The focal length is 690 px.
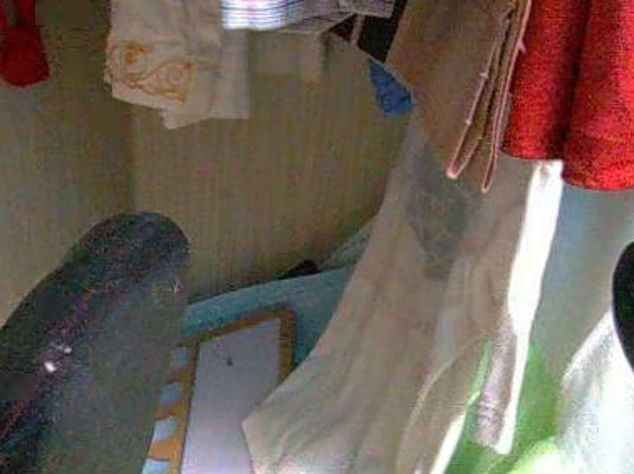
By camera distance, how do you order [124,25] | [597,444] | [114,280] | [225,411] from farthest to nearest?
[225,411], [124,25], [597,444], [114,280]

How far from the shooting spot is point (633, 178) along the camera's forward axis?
19.3 cm

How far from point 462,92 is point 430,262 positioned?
1.026 ft

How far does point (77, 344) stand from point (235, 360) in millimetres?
654

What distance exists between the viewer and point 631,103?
183mm

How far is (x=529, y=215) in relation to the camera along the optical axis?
0.32 metres

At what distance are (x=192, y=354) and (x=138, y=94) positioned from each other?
0.981 ft

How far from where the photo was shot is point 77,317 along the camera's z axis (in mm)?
72

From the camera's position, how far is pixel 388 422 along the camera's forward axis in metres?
0.53

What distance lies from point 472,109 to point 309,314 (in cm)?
54.7

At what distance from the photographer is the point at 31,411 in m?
0.06

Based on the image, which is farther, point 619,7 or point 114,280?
point 619,7

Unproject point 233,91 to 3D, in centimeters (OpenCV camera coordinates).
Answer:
(-6.8, -12.0, 56.5)

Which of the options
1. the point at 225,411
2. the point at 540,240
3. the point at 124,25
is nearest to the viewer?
the point at 540,240

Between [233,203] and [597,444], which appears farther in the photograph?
[233,203]

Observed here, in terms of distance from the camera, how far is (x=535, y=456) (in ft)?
1.39

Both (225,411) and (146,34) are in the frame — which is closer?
(146,34)

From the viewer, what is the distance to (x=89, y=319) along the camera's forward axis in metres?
0.07

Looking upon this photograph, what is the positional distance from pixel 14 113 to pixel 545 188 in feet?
1.26

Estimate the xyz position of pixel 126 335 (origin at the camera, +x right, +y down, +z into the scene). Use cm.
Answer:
(-2.1, 1.1, 7.9)

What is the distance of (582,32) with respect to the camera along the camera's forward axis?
0.19 meters

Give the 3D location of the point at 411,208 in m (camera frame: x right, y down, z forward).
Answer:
(0.076, -0.023, 0.547)
